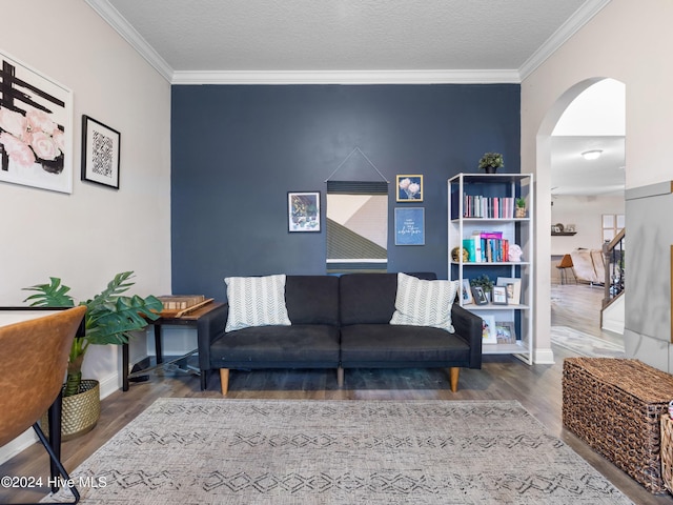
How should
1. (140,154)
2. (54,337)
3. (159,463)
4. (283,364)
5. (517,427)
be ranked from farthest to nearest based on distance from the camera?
(140,154) > (283,364) > (517,427) > (159,463) > (54,337)

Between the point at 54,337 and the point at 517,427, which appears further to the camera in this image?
the point at 517,427

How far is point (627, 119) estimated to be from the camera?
86.8 inches

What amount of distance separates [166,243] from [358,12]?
8.75 ft

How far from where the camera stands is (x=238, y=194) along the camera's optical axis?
11.6ft

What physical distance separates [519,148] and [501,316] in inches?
67.4

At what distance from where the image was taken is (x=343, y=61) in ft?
10.7

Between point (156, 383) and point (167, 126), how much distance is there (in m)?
2.43

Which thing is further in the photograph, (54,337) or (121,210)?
(121,210)

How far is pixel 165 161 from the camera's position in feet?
11.4

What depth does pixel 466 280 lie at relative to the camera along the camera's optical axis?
3391 mm

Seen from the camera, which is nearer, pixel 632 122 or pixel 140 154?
pixel 632 122

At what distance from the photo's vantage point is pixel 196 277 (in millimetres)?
3537

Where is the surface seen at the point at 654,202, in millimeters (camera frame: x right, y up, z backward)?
(1824, 286, -1993)

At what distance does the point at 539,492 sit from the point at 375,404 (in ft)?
3.49

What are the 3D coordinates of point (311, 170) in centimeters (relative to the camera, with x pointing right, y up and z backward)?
(-25, 83, -352)

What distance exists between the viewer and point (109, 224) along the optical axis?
8.76 ft

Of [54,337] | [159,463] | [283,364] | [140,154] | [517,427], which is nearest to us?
[54,337]

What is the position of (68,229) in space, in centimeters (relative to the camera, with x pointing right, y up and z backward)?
(-174, 15, -226)

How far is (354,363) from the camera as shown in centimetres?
258

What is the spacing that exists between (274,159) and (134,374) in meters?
2.27

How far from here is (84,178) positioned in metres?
2.38

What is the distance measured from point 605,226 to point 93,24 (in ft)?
43.9
